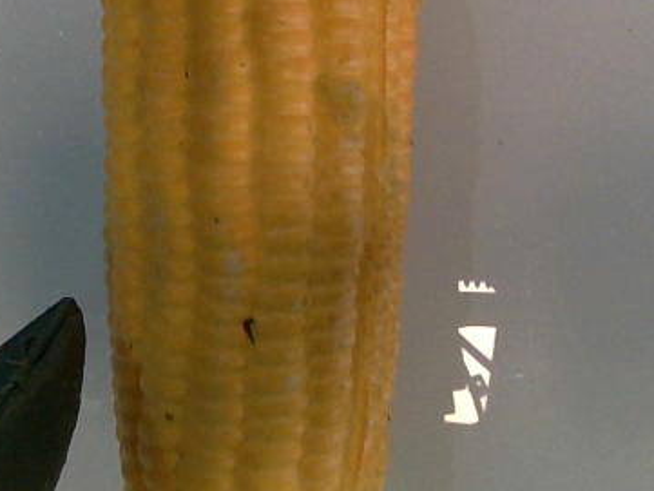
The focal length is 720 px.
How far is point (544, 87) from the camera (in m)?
0.15
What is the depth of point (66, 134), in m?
0.15
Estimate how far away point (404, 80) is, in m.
0.11
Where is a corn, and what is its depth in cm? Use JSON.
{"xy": [258, 178], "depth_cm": 9.7}
